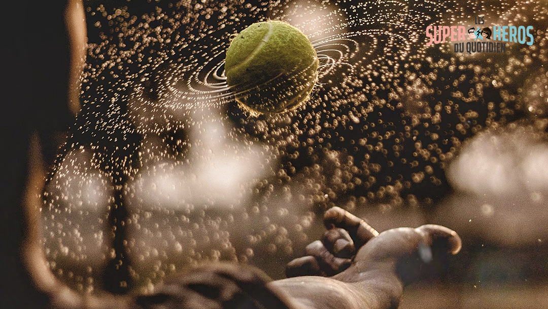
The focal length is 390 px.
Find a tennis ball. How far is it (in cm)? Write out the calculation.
Pixel: (271, 67)
Edges: (228, 84), (314, 50)
Size in pixels = √((314 - 228)² + (84 - 50)²) = 92 px
Real size ≈ 6.6 cm
Depth = focal length · real size / size in pixels = 390 · 6.6 / 92 = 28.0 cm
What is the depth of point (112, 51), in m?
0.368
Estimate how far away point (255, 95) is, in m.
0.291
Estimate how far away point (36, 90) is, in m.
0.241
